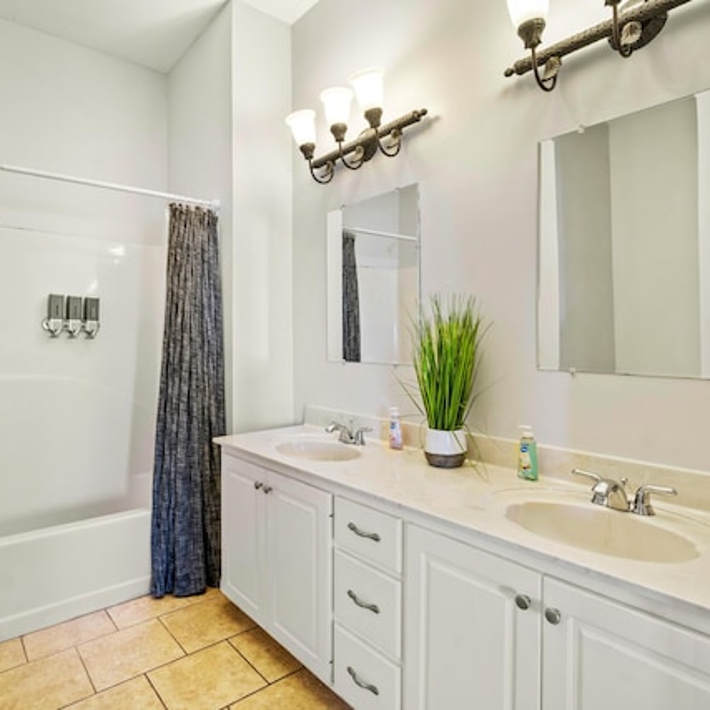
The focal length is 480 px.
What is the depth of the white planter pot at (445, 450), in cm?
161.9
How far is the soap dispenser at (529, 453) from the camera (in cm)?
148.2
